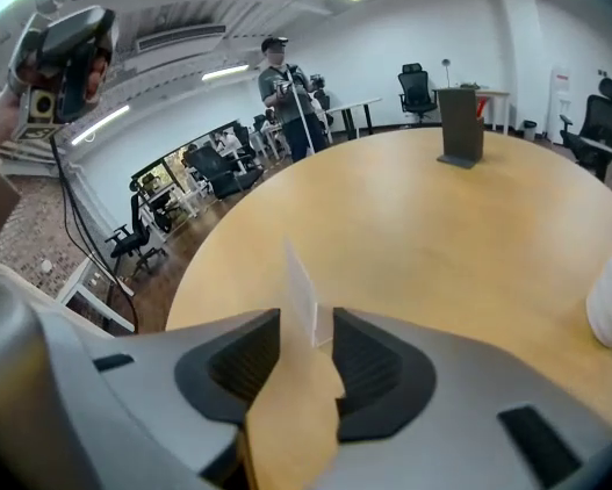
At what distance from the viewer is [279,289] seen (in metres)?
0.24

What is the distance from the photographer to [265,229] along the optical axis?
35.8cm

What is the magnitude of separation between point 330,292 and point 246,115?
649.2 cm

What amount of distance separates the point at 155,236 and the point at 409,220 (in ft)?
14.84

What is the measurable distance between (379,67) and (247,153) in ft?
10.51

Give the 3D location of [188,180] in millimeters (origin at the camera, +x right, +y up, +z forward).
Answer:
(-3238, 1688, 4076)

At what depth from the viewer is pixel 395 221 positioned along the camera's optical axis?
248 millimetres

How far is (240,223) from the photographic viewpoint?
0.42 metres

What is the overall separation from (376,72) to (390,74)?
285 mm

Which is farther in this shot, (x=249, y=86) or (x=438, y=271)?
(x=249, y=86)

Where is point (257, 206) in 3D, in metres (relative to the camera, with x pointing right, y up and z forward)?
(-0.133, 0.104, 0.458)

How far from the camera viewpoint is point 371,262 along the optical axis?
8.50 inches

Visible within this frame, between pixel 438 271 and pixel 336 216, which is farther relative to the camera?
pixel 336 216

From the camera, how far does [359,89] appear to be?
2.73m

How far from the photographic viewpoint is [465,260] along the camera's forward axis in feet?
0.54

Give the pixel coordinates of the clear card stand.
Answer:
[301, 289]

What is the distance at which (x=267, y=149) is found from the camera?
461.6cm

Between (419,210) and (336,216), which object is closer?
(419,210)
